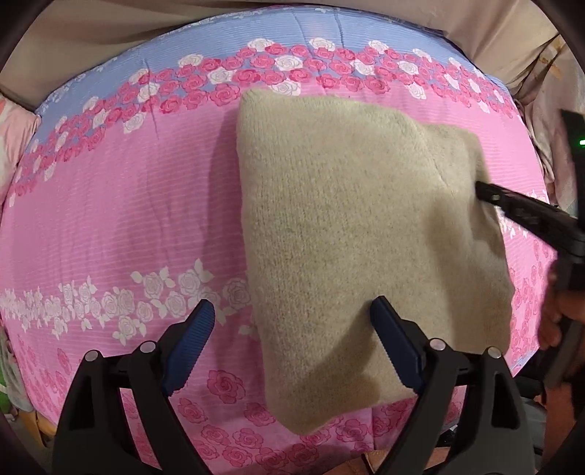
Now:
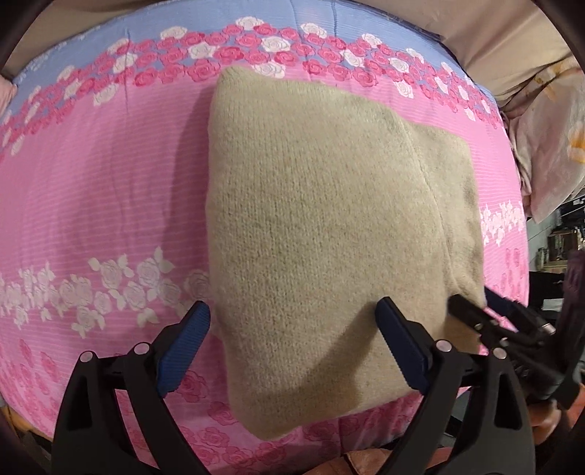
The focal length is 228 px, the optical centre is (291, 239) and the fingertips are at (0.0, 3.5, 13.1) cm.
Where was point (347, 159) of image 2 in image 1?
[366, 165]
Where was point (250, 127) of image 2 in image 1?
[275, 144]
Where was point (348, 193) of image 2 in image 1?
[368, 195]
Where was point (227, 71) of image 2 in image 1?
[247, 94]
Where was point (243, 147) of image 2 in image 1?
[271, 163]
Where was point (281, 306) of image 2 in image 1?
[314, 300]
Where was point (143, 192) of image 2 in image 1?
[180, 210]
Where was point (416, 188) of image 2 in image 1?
[433, 185]
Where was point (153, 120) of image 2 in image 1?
[183, 144]
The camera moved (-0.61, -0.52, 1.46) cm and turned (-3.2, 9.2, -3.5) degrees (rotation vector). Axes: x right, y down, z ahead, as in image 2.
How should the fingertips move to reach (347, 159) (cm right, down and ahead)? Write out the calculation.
Same point in image 1: (366, 165)
Lens distortion: too large to triangulate
Estimated depth ≈ 15.8 cm
Right of the camera ≈ 4.1 cm
Down from the camera ≈ -6.0 cm
Offset = (right, down, depth) − fingertips = (4.1, -6.0, 15.8) − (0.0, 3.5, 13.1) = (4.1, -9.5, 2.7) cm
Would the fingertips close on that exact spot? no
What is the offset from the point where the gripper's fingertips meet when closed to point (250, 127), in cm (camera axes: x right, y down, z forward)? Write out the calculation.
Same point in image 1: (275, 144)
Lens distortion: too large to triangulate
Estimated depth ≈ 14.4 cm
Right of the camera ≈ -2.9 cm
Down from the camera ≈ -7.9 cm
Offset = (right, down, depth) − fingertips = (-2.9, -7.9, 14.4) − (0.0, 3.5, 13.1) = (-2.9, -11.4, 1.3) cm
Would the fingertips close on that exact spot? no
